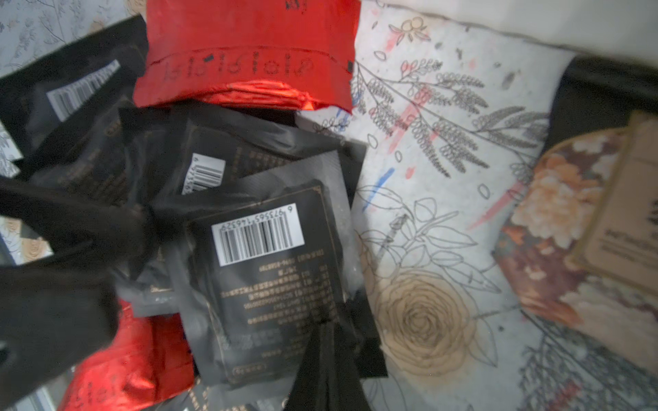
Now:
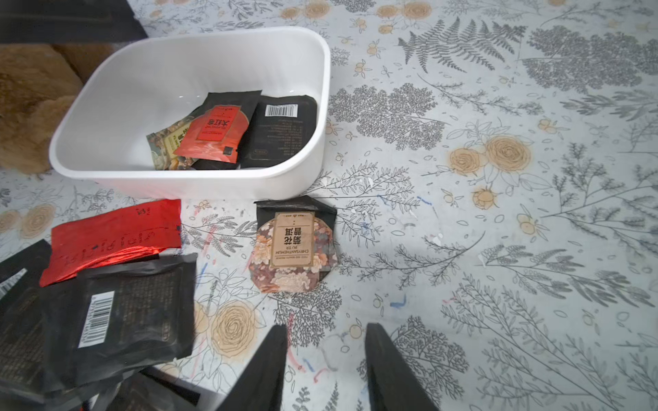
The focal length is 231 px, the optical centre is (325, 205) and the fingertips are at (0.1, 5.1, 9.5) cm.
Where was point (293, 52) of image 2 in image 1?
out of view
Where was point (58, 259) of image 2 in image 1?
[155, 64]
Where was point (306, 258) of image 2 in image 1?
out of view
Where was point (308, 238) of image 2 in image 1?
out of view
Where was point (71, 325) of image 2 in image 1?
[162, 185]
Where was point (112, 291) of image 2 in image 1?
[222, 160]
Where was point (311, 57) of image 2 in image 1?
out of view
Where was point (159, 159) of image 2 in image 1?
out of view
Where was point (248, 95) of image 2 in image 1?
out of view
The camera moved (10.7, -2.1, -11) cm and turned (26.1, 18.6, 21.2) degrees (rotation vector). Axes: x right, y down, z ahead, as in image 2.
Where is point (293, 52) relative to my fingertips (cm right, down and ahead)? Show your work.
Same point in image 1: out of view, so can't triangulate
Estimated depth: about 24.2 cm
Right of the camera: about -3.4 cm
Down from the camera: about -15.0 cm
From the fingertips = (right, down, depth) - fingertips = (-3.4, -15.0, 24.2) - (0.1, 5.1, 9.5) = (-3.5, -20.1, 14.7) cm
Between the fingers? no
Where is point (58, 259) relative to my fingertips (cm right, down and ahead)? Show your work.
Same point in image 1: (155, 64)
Lens distortion: small
Corrected for the turn = (155, 64) rotated by (-26.1, -18.6, -21.2) degrees = (-3, 255)
Shift in x = -3 - 58 = -61 px
Pixels from centre = -3 - 325 = -328 px
Depth = (focal length * move right - pixels from centre * move ahead) / shift = (231 * 10.7 - (-328) * (-11)) / (-61) = (2471.7 - 3608) / (-61) = -1136.3 / (-61) = 18.6 cm
Right of the camera: about -21.7 cm
Down from the camera: about 4.1 cm
From the fingertips = (right, down, depth) - fingertips = (-21.7, 4.1, 18.6) - (0.1, 5.1, 9.5) = (-21.8, -1.0, 9.1) cm
Between the fingers? no
